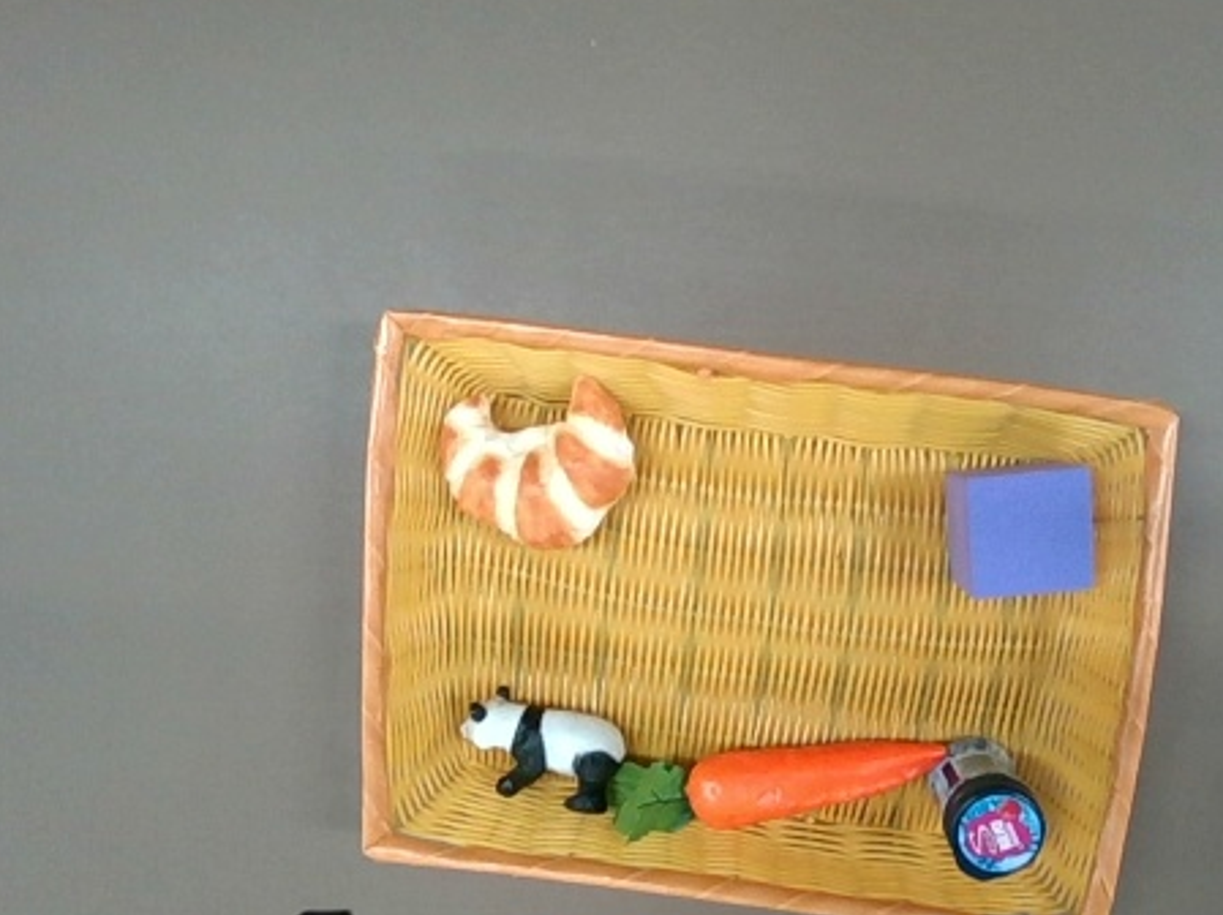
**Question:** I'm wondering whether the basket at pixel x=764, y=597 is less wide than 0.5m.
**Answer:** Yes.

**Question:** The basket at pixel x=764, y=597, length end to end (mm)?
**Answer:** Approximately 396mm.

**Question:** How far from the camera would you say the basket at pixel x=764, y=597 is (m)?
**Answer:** Approximately 0.589m.

